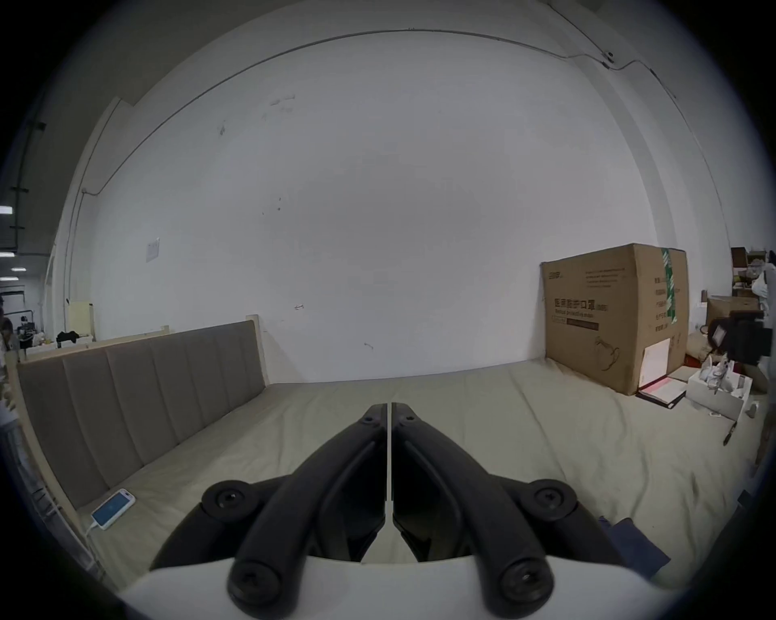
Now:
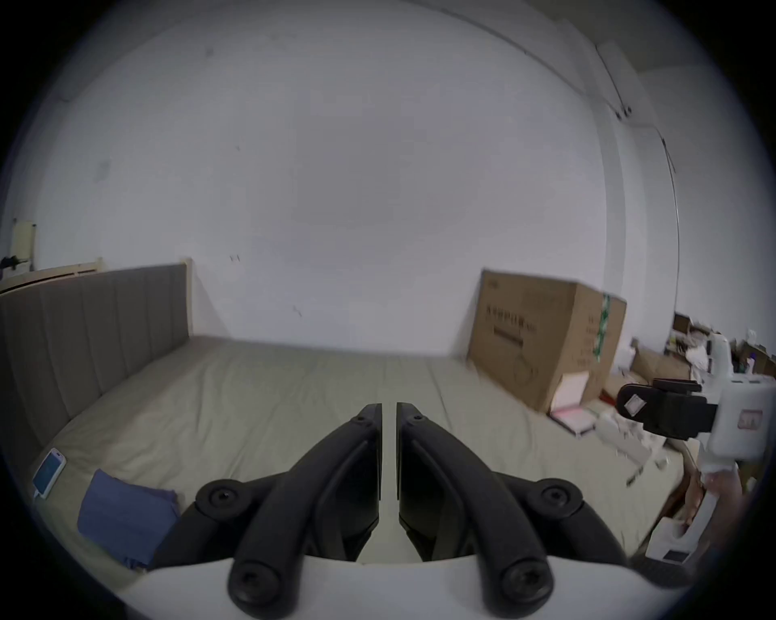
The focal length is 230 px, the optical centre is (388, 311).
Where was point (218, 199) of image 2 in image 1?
[270, 256]
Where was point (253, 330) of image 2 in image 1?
[328, 371]
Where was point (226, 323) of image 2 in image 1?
[300, 368]
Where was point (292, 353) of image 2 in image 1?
[369, 386]
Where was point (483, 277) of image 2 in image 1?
[542, 271]
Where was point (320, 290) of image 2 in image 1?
[386, 320]
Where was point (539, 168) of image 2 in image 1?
[558, 144]
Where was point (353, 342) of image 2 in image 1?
[429, 365]
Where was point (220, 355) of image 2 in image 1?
[298, 398]
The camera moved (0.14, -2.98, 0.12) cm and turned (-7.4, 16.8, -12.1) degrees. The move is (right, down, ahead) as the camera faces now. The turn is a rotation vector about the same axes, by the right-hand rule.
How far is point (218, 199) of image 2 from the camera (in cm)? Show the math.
Match in image 1: (270, 256)
Lens distortion: too large to triangulate
Estimated depth ≈ 82.1 cm
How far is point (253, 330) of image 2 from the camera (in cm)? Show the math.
Match in image 1: (328, 371)
Lens distortion: too large to triangulate
Estimated depth ≈ 99.5 cm
